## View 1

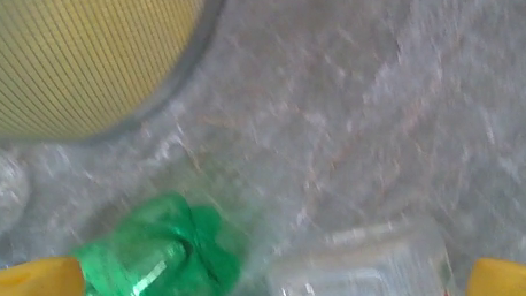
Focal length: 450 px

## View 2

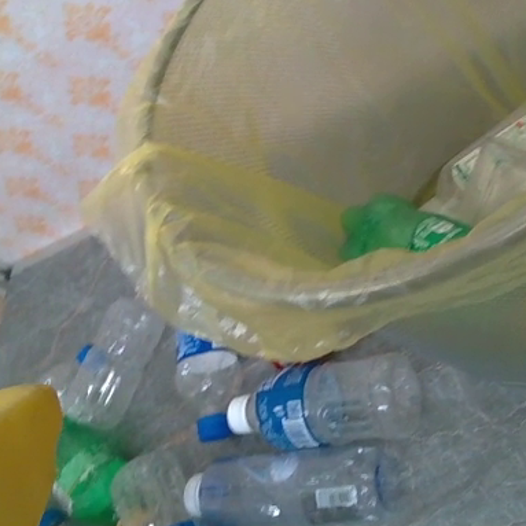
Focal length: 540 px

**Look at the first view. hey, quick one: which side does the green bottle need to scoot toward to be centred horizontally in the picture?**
right

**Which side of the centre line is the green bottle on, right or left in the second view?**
right

